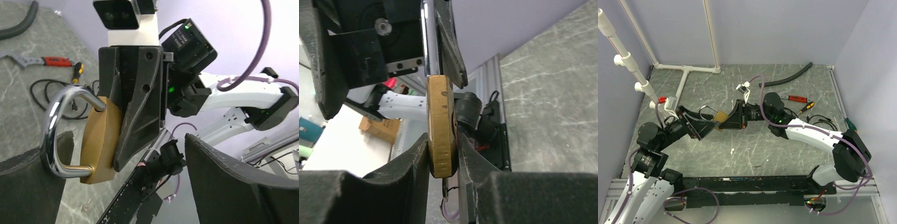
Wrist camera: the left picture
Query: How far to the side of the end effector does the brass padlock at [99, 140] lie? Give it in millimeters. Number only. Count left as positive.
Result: 22
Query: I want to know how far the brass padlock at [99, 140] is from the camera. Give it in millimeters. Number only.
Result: 149
